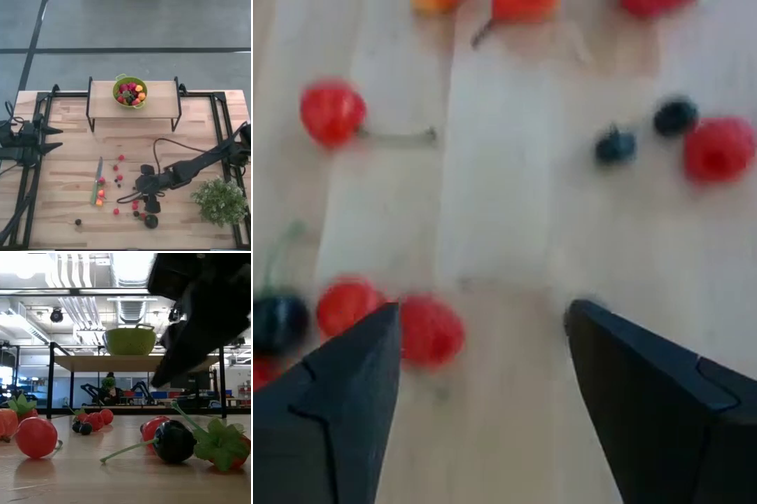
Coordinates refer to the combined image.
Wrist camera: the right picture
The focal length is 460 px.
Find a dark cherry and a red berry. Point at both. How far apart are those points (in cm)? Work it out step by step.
Dark cherry: pixel (270, 321), depth ~ 15.3 cm
Red berry: pixel (429, 332), depth ~ 14.6 cm
Offset in the image plane ~ 5.4 cm
Depth offset = 15.3 - 14.6 = 0.7 cm
Straight-line distance = sqrt(offset in the image plane**2 + depth offset**2) = sqrt(5.4**2 + 0.7**2) = 5.4 cm
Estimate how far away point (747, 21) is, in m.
0.189
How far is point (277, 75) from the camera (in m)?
0.210
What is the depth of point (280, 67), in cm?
21.1
